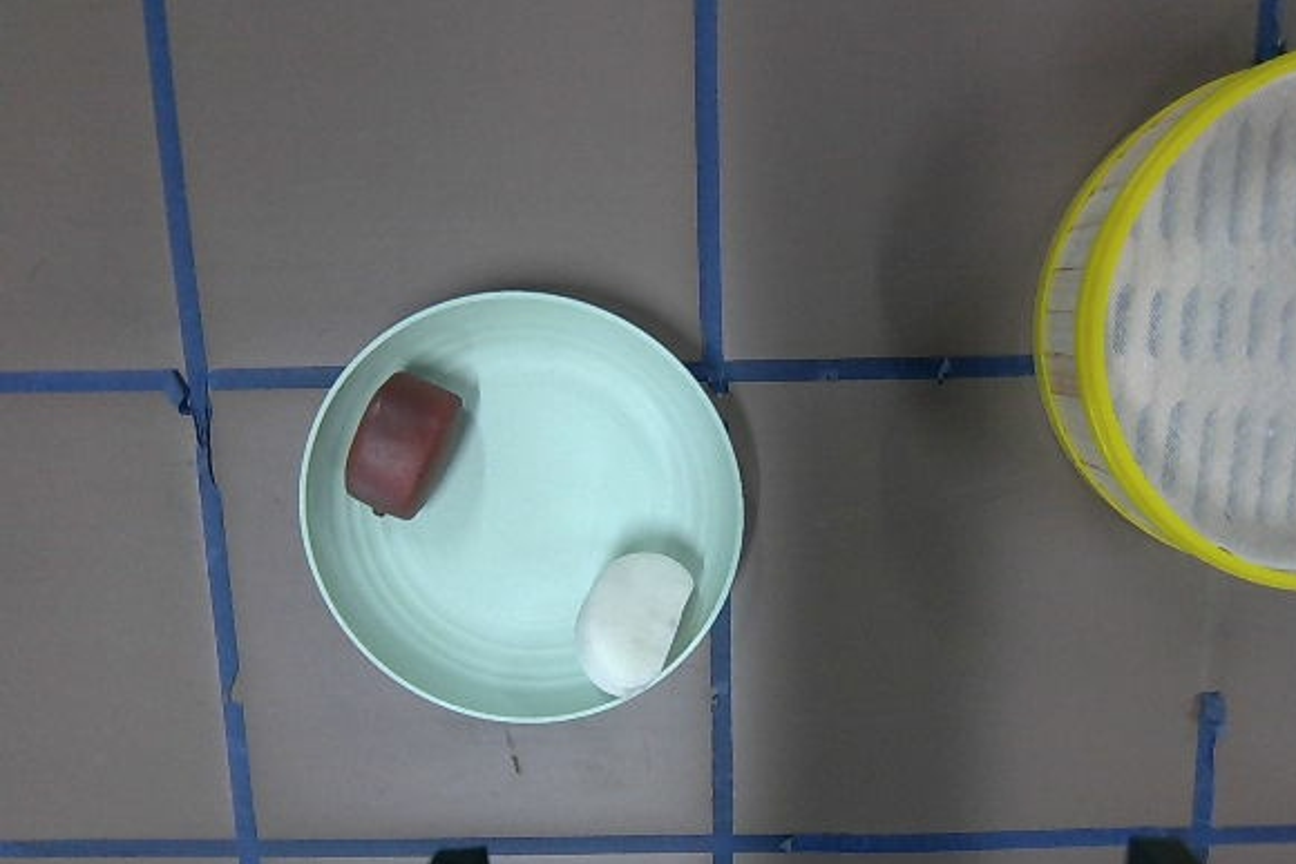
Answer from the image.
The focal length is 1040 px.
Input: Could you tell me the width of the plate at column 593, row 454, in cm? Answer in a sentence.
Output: The physical width of the plate at column 593, row 454 comes out to 20.1 centimeters.
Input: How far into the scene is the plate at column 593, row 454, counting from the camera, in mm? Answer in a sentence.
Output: From where the picture was taken, the plate at column 593, row 454 is about 490 millimeters away.
